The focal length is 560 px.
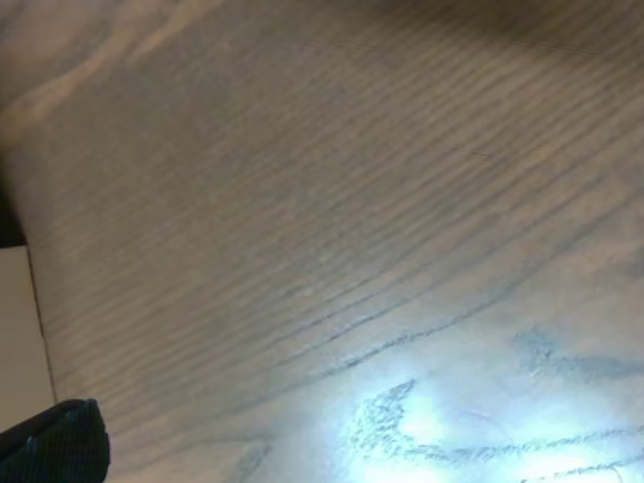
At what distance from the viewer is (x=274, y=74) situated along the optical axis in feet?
0.769

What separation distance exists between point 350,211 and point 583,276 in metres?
0.097

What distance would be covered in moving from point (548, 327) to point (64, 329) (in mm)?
227

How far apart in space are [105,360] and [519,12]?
0.242 m

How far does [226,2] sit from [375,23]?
65 millimetres

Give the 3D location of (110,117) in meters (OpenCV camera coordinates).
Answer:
(-0.095, -0.056, 0.260)

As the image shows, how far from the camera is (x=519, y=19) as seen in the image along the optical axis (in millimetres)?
203

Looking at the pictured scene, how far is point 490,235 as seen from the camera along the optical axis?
0.217m

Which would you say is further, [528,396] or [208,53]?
[208,53]

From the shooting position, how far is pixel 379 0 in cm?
21.7

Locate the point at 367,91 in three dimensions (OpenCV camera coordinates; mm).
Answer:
(19, -61, 224)

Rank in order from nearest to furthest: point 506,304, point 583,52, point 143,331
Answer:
1. point 583,52
2. point 506,304
3. point 143,331

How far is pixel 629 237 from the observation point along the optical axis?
202 millimetres

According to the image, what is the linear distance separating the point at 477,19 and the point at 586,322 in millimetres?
126

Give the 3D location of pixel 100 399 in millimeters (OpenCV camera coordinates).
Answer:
(-108, 78, 284)

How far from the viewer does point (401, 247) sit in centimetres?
22.9

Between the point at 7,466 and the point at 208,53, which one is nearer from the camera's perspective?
the point at 7,466

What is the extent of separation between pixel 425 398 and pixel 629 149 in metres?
0.129

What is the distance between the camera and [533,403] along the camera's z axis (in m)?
0.221

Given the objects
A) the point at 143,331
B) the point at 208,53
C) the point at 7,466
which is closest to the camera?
the point at 7,466

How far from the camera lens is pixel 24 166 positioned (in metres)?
0.278

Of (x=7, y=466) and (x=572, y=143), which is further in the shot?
(x=572, y=143)

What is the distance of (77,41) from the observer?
25.9cm
